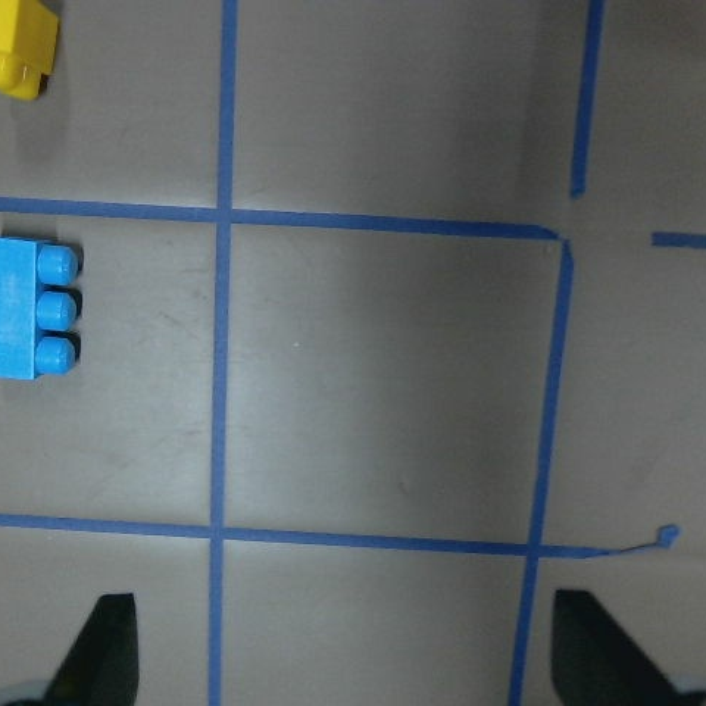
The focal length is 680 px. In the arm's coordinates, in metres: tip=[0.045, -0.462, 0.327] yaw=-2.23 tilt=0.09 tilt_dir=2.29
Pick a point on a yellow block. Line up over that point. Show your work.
Yellow block: at (12, 33)
Where the gripper would land: (320, 342)
Error right in the image ≈ -0.184 m
Error up in the image ≈ 0.198 m
Image right, in the arm's axes = (cos(yaw), sin(yaw)) = (cos(-2.23), sin(-2.23)) = (-0.612, -0.790)
Image up, in the arm's axes = (-sin(yaw), cos(yaw)) = (0.790, -0.612)
Move = error right × image right + error up × image up = -0.184 × (-0.612, -0.790) + 0.198 × (0.790, -0.612) = (0.269, 0.024) m
Target = tip + move = (0.045, -0.462) + (0.269, 0.024) = (0.314, -0.438) m
Distance to move = √(0.269² + 0.024²) = 0.270 m
Lined up already (within 0.02 m)? 0.270 ≥ 0.02, so no
